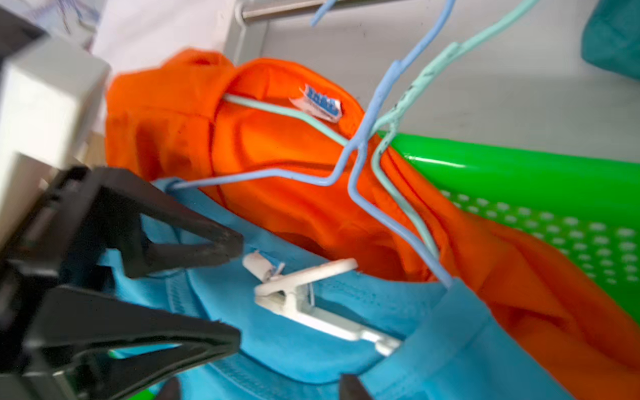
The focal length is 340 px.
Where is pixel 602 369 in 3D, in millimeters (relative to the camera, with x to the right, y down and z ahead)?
(100, 58, 145)

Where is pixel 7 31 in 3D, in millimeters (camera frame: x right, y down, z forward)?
(-84, -43, 78)

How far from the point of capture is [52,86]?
76 mm

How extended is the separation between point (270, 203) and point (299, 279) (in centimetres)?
4.5

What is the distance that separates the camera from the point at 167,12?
0.43 m

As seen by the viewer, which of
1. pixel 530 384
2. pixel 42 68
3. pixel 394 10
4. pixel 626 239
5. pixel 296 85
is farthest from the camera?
pixel 394 10

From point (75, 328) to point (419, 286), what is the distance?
0.13 meters

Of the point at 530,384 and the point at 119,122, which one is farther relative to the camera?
the point at 119,122

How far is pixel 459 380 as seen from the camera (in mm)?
125

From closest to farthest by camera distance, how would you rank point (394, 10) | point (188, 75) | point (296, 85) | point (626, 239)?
point (626, 239), point (296, 85), point (188, 75), point (394, 10)

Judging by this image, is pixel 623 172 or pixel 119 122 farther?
pixel 119 122

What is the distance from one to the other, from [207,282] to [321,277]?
0.251 feet

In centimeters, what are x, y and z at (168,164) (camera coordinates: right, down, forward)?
(-10.2, -2.3, 21.3)

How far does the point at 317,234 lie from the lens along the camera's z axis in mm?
183

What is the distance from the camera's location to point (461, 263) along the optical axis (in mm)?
156

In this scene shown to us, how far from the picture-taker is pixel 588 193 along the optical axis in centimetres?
13.6

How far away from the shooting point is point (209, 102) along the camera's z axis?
0.19 metres

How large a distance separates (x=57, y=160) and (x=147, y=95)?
14.8cm

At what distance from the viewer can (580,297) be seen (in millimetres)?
163

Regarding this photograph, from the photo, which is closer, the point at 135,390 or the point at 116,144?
the point at 135,390

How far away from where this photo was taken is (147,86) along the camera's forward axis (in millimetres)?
217

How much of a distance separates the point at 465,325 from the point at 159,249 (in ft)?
0.48
